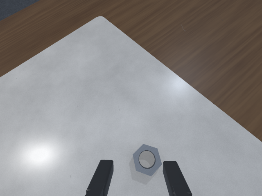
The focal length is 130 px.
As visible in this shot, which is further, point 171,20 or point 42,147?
point 171,20

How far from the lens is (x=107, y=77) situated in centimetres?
19.0

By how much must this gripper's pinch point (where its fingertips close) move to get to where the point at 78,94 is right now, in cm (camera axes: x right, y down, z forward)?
(-7.7, -5.3, 8.8)

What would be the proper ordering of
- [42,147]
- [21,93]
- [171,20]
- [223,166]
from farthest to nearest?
[171,20]
[21,93]
[42,147]
[223,166]

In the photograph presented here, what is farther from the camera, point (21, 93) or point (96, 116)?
point (21, 93)

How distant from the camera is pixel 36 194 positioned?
139mm

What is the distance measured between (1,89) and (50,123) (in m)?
0.106

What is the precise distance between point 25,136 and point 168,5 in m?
0.303

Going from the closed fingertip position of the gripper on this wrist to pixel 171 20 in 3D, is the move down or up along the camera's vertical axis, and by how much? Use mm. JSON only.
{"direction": "up", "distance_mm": 180}

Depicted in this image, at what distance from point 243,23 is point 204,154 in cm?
21.2

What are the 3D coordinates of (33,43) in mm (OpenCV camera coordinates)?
(-172, -95, 234)

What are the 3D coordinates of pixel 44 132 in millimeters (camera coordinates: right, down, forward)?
(-107, 44, 166)

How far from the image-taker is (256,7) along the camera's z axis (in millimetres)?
218

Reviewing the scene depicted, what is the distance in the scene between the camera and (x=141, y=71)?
0.617 feet

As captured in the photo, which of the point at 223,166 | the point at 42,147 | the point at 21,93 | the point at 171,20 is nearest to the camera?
the point at 223,166

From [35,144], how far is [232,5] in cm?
36.1

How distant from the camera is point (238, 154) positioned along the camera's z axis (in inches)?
5.37

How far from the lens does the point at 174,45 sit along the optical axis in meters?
0.202

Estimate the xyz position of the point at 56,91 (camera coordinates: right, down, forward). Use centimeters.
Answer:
(-10.6, -0.9, 18.9)

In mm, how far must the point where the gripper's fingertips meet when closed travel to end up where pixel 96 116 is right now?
91

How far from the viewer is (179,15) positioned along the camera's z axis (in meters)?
0.227

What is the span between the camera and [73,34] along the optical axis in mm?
232

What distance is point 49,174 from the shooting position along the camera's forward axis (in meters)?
0.146

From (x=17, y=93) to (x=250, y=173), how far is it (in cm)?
29.9

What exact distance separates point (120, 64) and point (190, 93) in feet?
0.341

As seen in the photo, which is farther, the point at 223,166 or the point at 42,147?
the point at 42,147

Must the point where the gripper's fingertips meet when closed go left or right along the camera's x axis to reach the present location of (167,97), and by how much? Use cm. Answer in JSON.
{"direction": "right", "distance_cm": 4.1}
